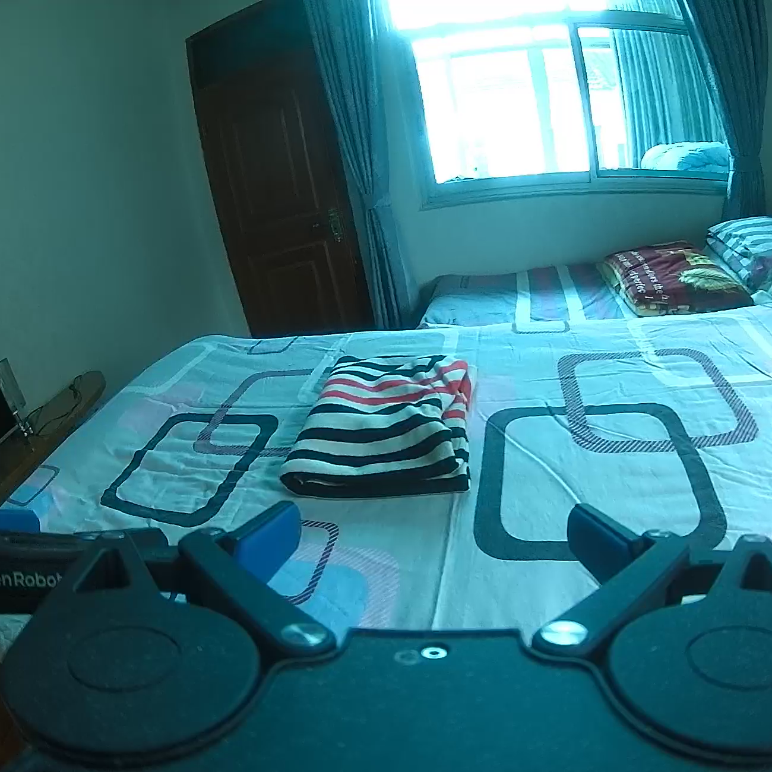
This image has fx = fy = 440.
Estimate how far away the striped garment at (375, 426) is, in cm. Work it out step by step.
True span ≈ 19.8 cm
Endpoints: (303, 427), (465, 425)
Span in pixels = √((465 − 303)² + (427 − 425)²) = 162 px
Distance = focal length × true span ÷ span in pixels = 440 × 19.8 ÷ 162 = 53.8 cm
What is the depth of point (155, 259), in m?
1.82
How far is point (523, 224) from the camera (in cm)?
201.0
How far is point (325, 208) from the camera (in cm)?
211.0
